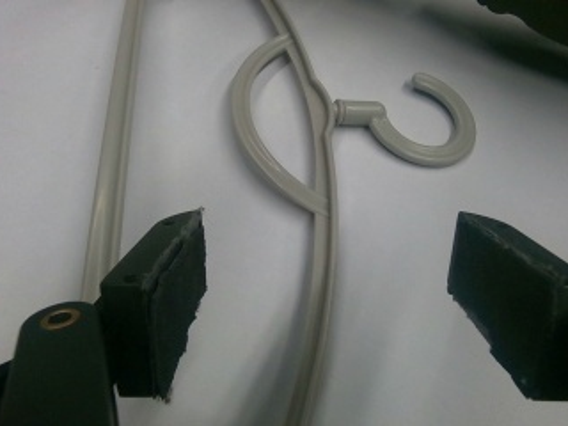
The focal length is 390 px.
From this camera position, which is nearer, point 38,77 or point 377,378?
point 377,378

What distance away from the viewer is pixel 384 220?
177 mm

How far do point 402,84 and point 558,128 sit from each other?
9.8 cm

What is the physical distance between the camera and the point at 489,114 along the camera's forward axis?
0.740 feet

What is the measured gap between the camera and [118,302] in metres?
0.067

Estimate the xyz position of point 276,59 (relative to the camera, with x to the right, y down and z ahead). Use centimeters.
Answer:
(-0.5, -9.2, 23.0)

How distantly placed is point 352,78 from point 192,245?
17.6 centimetres

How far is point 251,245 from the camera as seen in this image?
16.2 centimetres

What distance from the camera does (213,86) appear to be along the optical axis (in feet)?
0.694

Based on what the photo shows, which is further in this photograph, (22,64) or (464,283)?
(22,64)

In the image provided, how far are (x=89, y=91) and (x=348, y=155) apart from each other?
0.137m

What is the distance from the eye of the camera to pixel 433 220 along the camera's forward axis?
0.590ft

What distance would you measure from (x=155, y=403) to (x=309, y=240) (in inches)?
3.31

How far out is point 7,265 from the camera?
14.6cm

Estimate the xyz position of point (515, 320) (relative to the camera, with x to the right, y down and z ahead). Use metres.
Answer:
(0.047, 0.022, 0.076)

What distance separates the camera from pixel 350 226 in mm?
173

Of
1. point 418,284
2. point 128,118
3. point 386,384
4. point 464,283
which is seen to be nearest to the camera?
point 464,283

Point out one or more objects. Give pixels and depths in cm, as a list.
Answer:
- hook [455,148]: 20.5 cm
